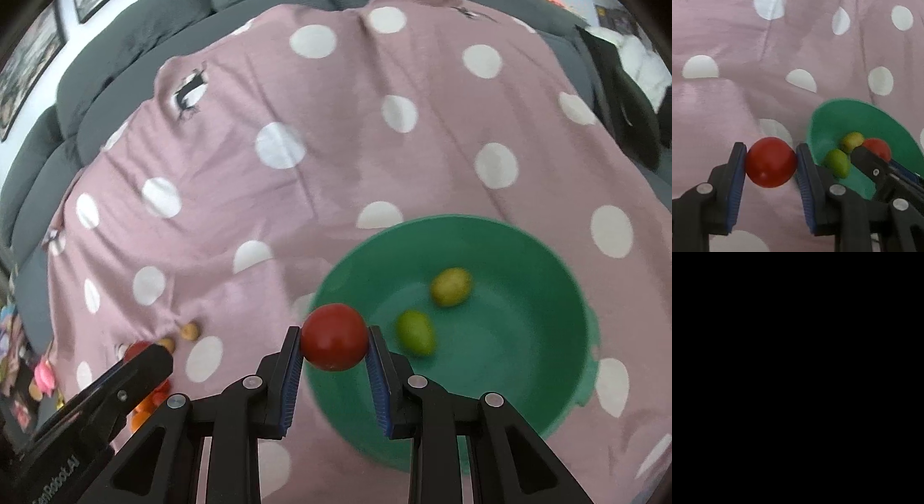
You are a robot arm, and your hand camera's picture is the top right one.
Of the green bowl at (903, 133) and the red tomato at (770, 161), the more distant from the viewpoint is the green bowl.
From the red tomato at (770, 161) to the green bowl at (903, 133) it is 11.4 in.
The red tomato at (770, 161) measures 1.1 in across.
